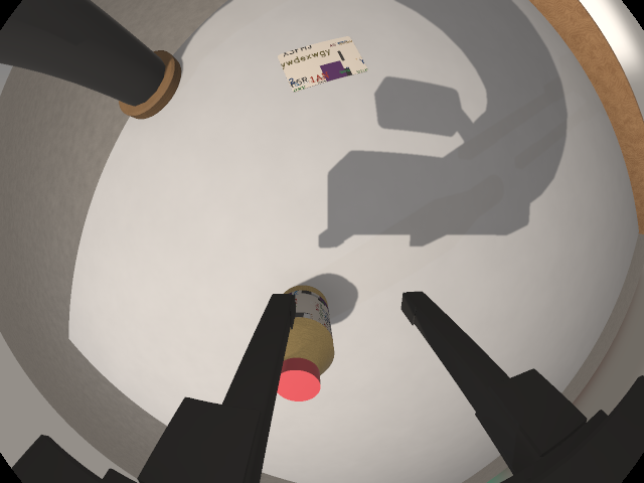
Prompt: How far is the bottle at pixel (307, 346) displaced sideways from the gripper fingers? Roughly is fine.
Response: left: 3 centimetres

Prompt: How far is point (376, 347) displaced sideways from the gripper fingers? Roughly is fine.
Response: right: 5 centimetres

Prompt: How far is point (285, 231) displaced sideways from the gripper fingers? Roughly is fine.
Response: left: 5 centimetres

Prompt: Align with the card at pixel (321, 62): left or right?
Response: left

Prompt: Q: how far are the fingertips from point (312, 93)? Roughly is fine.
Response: 20 centimetres

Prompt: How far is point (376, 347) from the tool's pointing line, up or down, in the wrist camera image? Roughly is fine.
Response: down: 11 centimetres

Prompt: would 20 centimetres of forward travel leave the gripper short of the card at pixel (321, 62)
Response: nope

